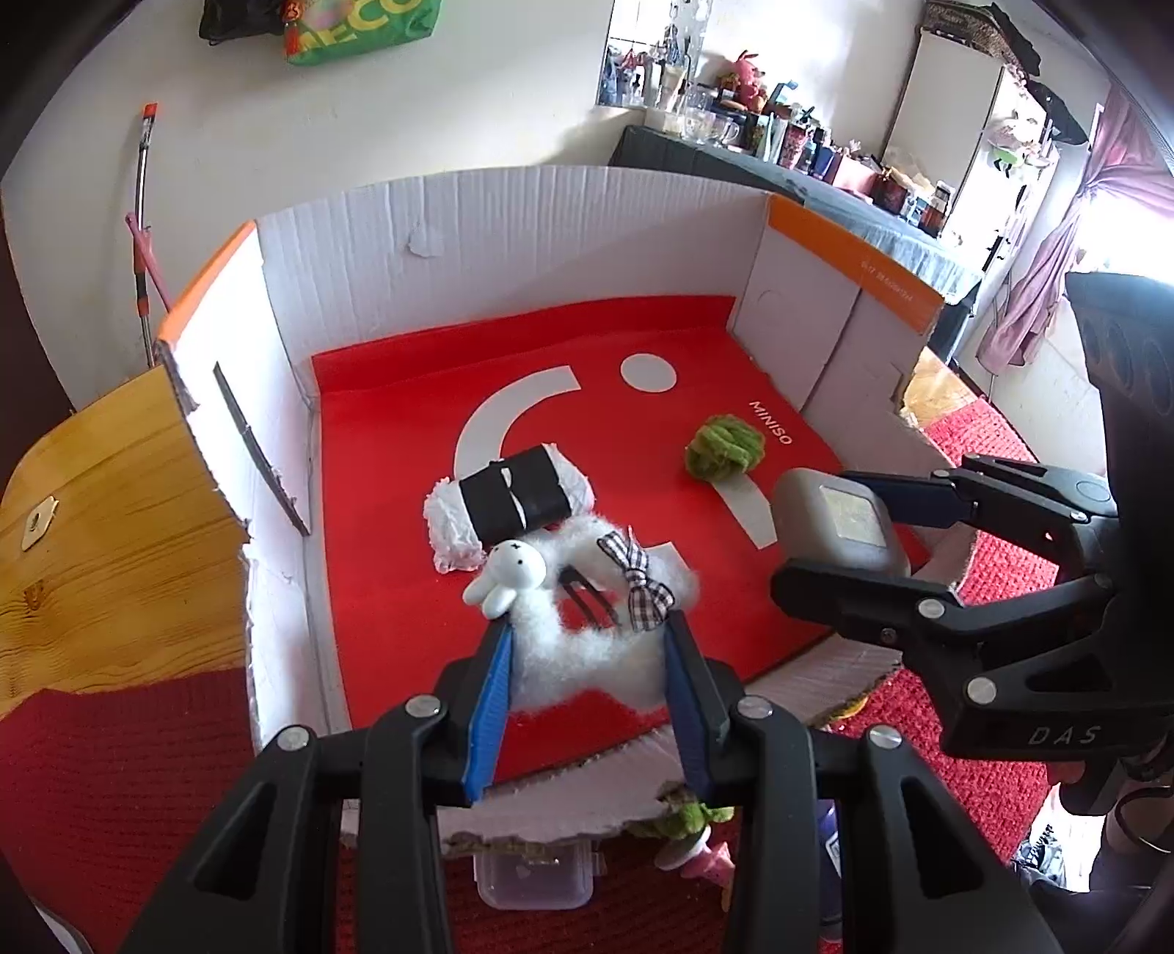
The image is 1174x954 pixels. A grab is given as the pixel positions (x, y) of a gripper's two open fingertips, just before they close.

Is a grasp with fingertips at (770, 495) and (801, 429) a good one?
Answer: No

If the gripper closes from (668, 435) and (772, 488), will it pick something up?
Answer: Yes

